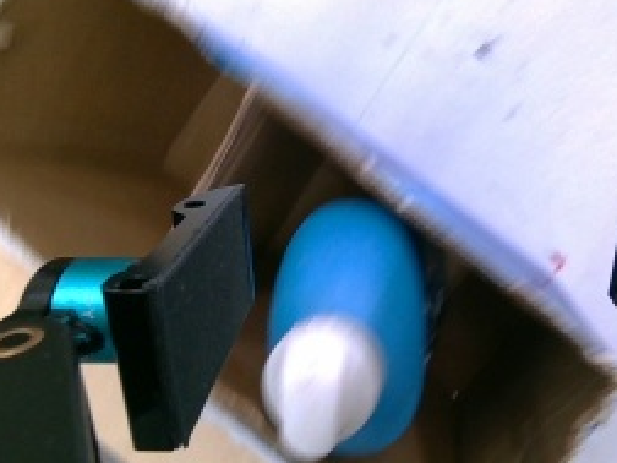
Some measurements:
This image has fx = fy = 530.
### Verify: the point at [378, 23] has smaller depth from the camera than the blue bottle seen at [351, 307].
No.

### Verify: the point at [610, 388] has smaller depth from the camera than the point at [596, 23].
Yes.

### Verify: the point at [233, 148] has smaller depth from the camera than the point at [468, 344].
Yes.

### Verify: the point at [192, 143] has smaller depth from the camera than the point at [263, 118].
No.

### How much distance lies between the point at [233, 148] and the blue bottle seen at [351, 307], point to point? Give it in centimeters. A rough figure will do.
7

